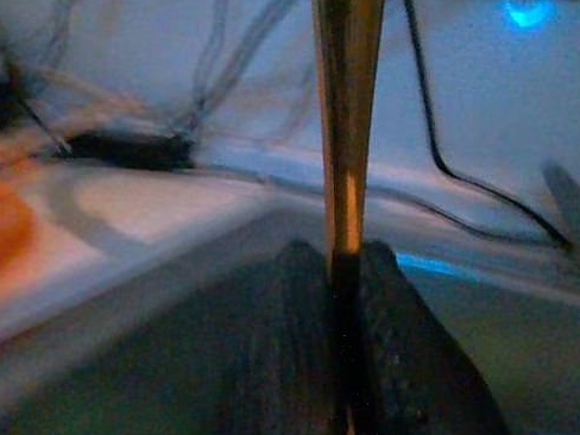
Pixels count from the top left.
As seen in the photo, which lies farther from the camera: the point at column 64, row 52 or the point at column 342, row 128? Tell me briefly.
The point at column 64, row 52 is farther.
I'd like the distance from the camera to the point at column 528, row 133. Tell me briefly.
About 0.384 m.
How far back from the lens is the point at column 396, row 351? Tell me briefly.
Roughly 0.065 m from the viewpoint.
The point at column 260, row 215: more than 0.6 m from the lens or not? (yes/no)
no
Estimate depth: the point at column 140, row 146. Tell me briefly.
Close to 0.520 m.
Does the point at column 527, row 152 lie beyond 0.69 m of the camera? (yes/no)
no
So how far is the point at column 396, row 351 from the point at column 64, row 52? Tell me briefly.
Straight line: 0.645 m.
